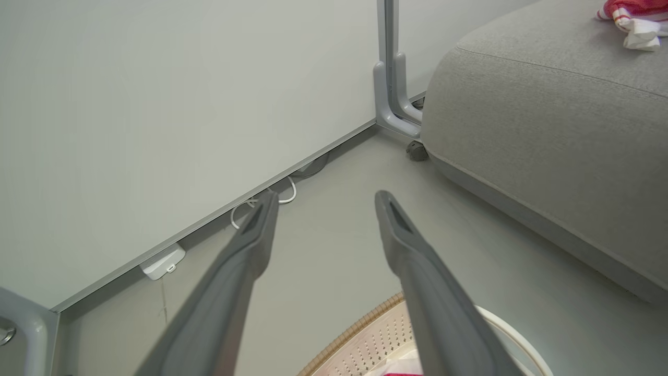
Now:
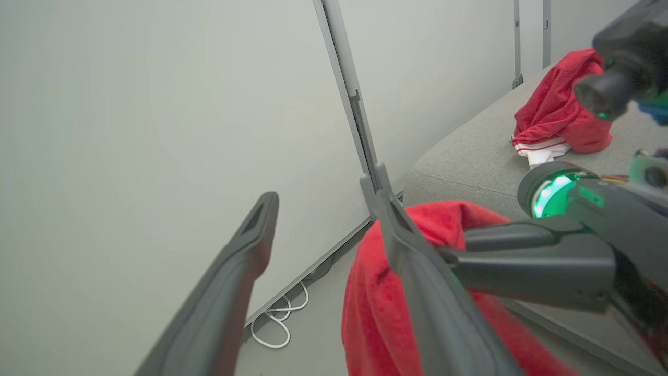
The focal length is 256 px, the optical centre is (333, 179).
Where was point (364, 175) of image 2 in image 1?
[380, 64]
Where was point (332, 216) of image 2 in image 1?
[335, 107]
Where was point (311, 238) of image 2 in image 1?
[307, 129]
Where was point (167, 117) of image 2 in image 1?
out of view
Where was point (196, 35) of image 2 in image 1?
out of view
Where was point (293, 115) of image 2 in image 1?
out of view
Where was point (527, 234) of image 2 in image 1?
moved
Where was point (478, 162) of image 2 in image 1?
[550, 37]
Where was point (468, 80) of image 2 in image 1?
out of view
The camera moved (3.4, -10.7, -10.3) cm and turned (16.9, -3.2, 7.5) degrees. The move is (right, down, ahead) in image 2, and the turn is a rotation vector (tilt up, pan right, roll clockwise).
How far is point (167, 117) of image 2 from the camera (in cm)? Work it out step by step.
Match in image 1: out of view, so can't triangulate
Depth by eye ≈ 51.0 cm
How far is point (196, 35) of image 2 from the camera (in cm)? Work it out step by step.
Match in image 1: out of view, so can't triangulate
Depth by eye ≈ 50.8 cm
